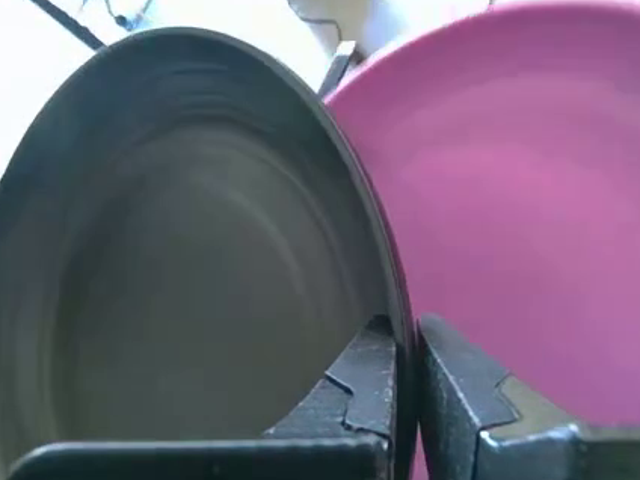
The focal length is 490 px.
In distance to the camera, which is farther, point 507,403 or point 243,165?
point 243,165

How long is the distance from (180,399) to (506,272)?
0.127 meters

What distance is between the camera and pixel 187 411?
16.6 cm

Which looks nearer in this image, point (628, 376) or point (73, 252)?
point (628, 376)

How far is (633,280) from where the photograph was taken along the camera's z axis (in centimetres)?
15.7

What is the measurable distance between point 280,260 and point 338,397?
0.281 ft

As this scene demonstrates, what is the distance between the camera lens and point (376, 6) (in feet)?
6.168

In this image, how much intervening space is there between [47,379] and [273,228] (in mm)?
122

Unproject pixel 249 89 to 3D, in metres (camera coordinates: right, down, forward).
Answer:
(-0.020, -0.043, 0.144)

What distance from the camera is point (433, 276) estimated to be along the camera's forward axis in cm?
19.8

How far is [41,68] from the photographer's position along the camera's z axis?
3076mm

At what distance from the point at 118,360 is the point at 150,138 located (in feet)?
0.270

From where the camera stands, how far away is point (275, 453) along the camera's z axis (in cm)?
3.4

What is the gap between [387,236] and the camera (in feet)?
0.316

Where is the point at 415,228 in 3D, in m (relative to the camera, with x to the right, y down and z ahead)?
(0.040, -0.005, 0.202)

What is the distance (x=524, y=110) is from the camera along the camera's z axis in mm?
171

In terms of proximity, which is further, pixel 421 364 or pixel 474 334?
pixel 474 334
